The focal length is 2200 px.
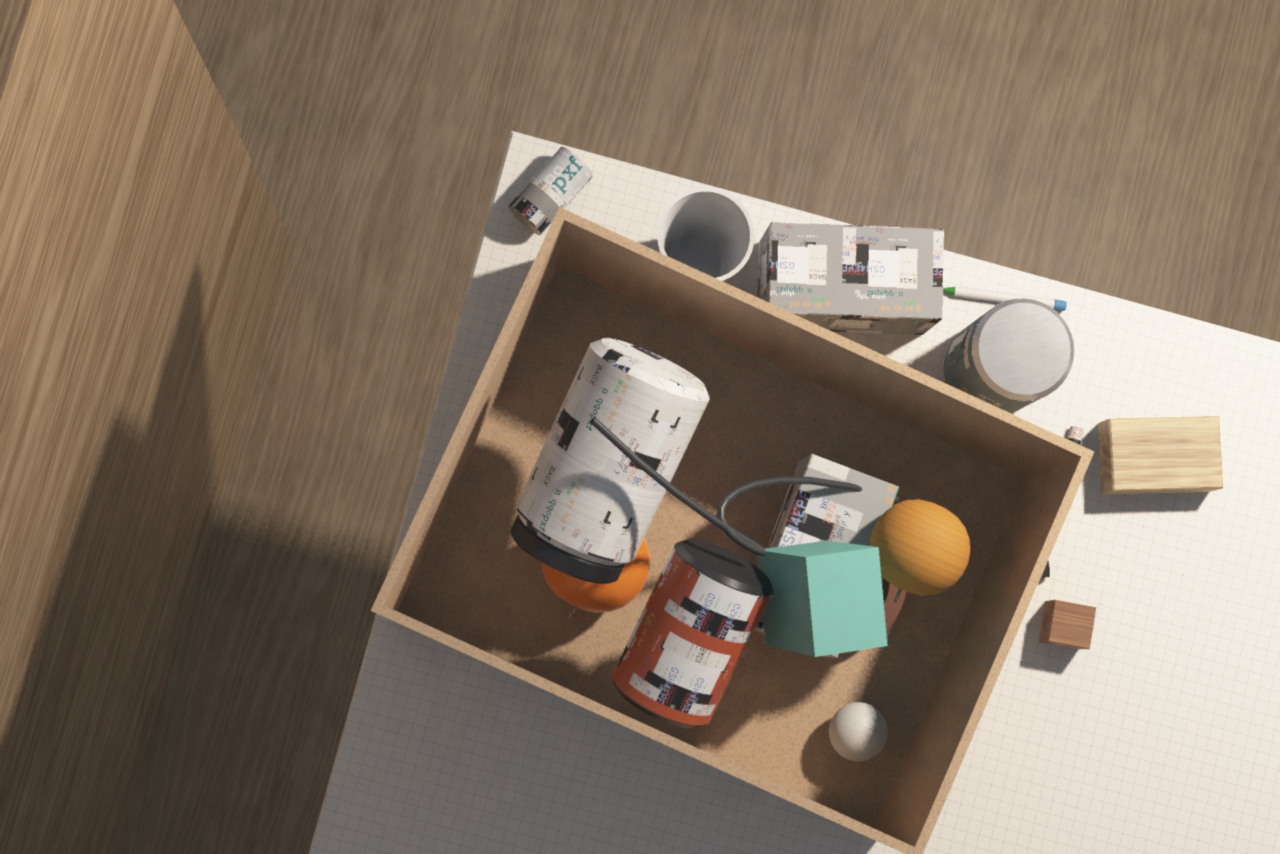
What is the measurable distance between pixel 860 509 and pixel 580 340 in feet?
0.84

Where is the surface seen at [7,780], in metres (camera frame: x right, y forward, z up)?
(-0.505, 1.754, -0.282)

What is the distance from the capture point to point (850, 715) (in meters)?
1.59

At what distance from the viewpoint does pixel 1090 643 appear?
1621mm

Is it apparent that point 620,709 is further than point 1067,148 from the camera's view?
No

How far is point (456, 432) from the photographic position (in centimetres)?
147.0

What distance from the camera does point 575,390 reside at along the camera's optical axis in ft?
4.84

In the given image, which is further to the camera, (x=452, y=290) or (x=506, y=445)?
(x=452, y=290)

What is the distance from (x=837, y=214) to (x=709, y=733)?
105.1cm

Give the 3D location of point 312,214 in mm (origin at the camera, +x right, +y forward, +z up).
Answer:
(-374, 2508, 243)

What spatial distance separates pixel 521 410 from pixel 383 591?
0.24 meters

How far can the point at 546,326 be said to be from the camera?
1650 millimetres

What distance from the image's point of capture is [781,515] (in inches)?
62.93

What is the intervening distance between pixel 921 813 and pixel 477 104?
128.2 cm

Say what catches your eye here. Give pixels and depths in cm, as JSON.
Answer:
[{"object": "jar", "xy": [590, 477], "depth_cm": 146.2}, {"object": "block", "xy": [1160, 455], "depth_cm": 163.8}]

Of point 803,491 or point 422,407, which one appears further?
point 422,407

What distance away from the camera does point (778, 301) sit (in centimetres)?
158.8

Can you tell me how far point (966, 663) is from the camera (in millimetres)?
1561
